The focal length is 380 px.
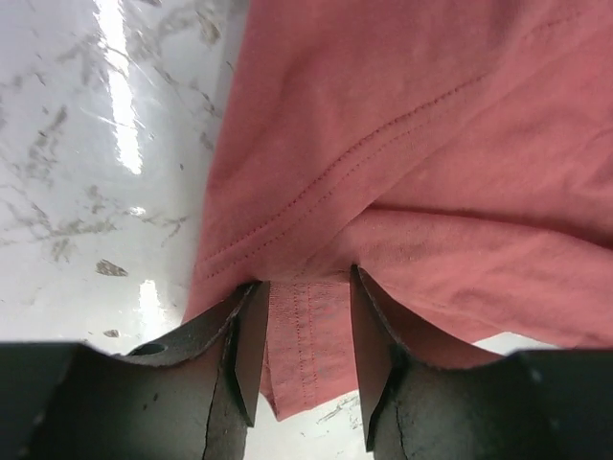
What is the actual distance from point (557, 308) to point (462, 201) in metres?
0.090

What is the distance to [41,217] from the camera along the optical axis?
11.8cm

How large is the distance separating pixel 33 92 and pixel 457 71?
123 mm

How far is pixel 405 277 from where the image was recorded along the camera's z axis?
161 mm

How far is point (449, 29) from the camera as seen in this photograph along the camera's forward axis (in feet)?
0.368

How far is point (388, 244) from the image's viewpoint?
0.150 metres

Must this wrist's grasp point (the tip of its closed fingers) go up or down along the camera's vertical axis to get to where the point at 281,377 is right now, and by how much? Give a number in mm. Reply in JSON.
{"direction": "down", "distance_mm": 51}

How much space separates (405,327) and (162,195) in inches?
3.43

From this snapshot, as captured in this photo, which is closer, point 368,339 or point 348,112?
point 368,339

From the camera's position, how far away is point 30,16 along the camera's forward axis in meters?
0.091

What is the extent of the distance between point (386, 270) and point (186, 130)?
0.094 meters

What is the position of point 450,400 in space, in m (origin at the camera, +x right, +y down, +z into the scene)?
(0.018, 0.022, 0.049)

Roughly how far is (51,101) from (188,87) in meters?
0.037

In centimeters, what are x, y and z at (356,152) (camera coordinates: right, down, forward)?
(1.5, -2.7, 12.7)

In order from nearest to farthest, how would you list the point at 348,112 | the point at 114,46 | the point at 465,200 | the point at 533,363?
the point at 533,363 → the point at 114,46 → the point at 348,112 → the point at 465,200

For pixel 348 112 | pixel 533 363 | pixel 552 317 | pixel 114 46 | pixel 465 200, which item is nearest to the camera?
pixel 533 363

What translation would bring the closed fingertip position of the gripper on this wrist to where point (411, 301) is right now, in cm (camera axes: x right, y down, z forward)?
(4.7, 1.3, 2.2)

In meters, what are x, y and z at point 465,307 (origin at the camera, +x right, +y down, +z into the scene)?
(0.073, 0.036, 0.179)

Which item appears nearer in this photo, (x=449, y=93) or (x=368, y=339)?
(x=368, y=339)

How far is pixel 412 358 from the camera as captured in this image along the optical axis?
63mm

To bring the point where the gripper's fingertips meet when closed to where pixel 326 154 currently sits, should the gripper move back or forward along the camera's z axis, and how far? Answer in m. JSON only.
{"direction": "back", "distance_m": 0.025}

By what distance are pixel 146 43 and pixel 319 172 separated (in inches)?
2.44

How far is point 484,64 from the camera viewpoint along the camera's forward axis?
11.9 cm

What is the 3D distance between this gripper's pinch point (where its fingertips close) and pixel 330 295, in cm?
1.9

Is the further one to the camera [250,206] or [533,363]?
[250,206]

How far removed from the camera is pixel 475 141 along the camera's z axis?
0.139 m

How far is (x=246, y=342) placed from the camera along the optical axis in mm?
101
